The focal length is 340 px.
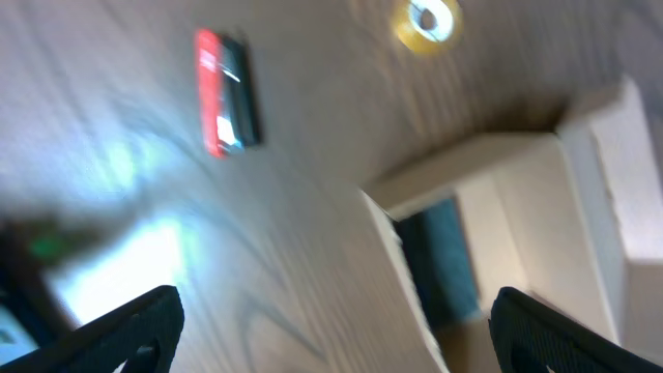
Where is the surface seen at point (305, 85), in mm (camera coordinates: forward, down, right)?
(308, -93, -27)

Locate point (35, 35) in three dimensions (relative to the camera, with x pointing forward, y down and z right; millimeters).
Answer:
(279, -127, -250)

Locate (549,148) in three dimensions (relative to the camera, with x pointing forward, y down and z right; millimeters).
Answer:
(250, -29, 162)

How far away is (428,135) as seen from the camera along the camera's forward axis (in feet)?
1.078

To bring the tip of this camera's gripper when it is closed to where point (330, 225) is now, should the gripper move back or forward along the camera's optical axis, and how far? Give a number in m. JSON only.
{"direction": "forward", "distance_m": 0.238}

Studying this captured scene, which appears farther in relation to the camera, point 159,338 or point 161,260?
point 161,260

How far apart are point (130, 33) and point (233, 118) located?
0.114 meters

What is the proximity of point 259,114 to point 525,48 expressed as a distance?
26.5 centimetres

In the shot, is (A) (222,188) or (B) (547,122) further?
(B) (547,122)

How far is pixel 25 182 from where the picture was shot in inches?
11.69

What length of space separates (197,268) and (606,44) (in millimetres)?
463

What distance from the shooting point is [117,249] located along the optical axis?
1.034 ft

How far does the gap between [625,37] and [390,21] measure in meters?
0.242

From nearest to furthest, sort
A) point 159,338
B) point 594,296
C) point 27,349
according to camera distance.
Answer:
point 159,338 → point 594,296 → point 27,349

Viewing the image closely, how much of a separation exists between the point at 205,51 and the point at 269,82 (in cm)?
5.9

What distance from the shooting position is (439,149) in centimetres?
33.2

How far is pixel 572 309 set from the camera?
30.5 centimetres

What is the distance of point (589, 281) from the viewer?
0.881 ft

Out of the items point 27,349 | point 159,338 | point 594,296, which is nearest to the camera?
point 159,338

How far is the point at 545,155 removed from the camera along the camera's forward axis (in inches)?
10.17

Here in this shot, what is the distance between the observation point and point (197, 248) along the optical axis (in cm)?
32.3

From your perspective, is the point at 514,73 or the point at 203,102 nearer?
the point at 203,102

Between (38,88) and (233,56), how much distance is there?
6.71 inches

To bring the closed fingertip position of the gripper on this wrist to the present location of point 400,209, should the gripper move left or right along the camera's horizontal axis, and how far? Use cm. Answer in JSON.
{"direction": "right", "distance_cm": 4.8}

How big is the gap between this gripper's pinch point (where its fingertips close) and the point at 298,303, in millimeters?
264

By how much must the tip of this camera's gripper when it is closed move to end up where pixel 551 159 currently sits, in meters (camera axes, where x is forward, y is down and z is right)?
(0.159, -0.055, 0.167)

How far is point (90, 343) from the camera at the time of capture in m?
0.063
